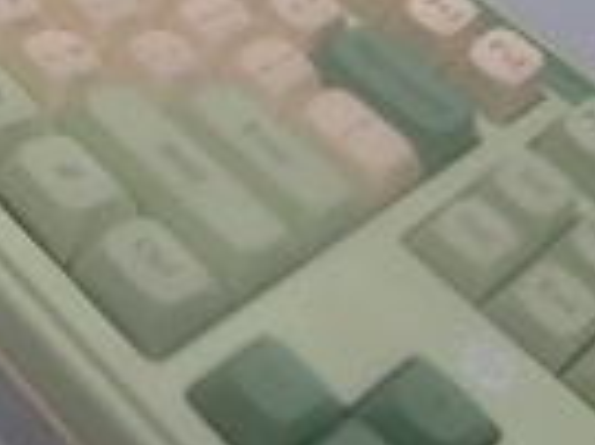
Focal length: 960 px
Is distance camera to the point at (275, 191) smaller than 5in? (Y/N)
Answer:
N
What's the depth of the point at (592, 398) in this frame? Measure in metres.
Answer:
0.173m
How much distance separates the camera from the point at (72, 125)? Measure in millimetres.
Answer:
179mm
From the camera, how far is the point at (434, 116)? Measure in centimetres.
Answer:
20.2cm
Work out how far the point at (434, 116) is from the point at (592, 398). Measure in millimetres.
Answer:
65mm
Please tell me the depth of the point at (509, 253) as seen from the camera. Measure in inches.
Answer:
7.3in
